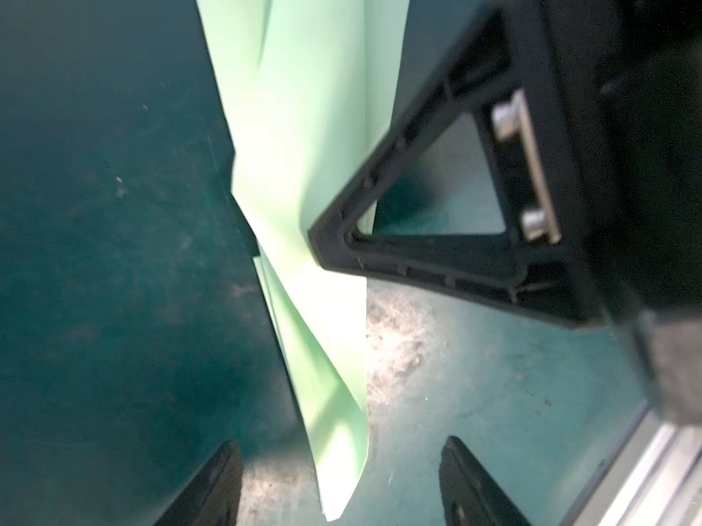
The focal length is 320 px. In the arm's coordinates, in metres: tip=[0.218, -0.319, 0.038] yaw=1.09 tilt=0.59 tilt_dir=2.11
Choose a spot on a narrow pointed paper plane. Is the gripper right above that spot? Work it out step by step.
Narrow pointed paper plane: pixel (314, 152)
Going straight down, the gripper lands at: (314, 401)
Offset right in the image ≈ -0.001 m
Offset up in the image ≈ 0.088 m
Image right, in the arm's axes = (cos(yaw), sin(yaw)) = (cos(1.09), sin(1.09)) = (0.462, 0.887)
Image up, in the arm's axes = (-sin(yaw), cos(yaw)) = (-0.887, 0.462)
Move = offset right × image right + offset up × image up = -0.001 × (0.462, 0.887) + 0.088 × (-0.887, 0.462) = (-0.079, 0.040) m
New position = tip + move = (0.218, -0.319) + (-0.079, 0.040) = (0.139, -0.279) m
Distance to move = √((-0.079)² + 0.040²) = 0.089 m
Lined up (within 0.02 m)? 0.089 ≥ 0.02, so no
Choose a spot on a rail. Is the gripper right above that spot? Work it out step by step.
Rail: pixel (681, 474)
Going straight down, the gripper lands at: (314, 401)
Offset right in the image ≈ 0.236 m
Offset up in the image ≈ -0.073 m
Image right, in the arm's axes = (cos(yaw), sin(yaw)) = (cos(1.09), sin(1.09)) = (0.462, 0.887)
Image up, in the arm's axes = (-sin(yaw), cos(yaw)) = (-0.887, 0.462)
Move = offset right × image right + offset up × image up = 0.236 × (0.462, 0.887) + (-0.073) × (-0.887, 0.462) = (0.174, 0.176) m
New position = tip + move = (0.218, -0.319) + (0.174, 0.176) = (0.392, -0.143) m
Distance to move = √(0.174² + 0.176²) = 0.247 m
Lined up (within 0.02 m)? 0.247 ≥ 0.02, so no
